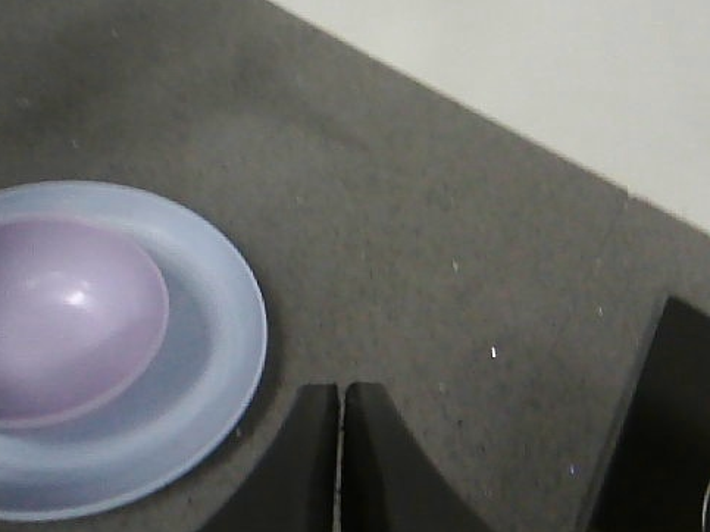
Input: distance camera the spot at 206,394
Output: 0.413 m
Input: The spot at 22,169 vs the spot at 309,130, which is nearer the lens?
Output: The spot at 22,169
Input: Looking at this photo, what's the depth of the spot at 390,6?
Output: 0.640 m
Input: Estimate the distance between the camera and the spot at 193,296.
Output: 0.451 m
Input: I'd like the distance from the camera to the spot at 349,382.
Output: 0.450 m
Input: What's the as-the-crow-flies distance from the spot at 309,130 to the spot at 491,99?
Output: 0.173 m
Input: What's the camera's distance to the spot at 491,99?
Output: 0.648 m
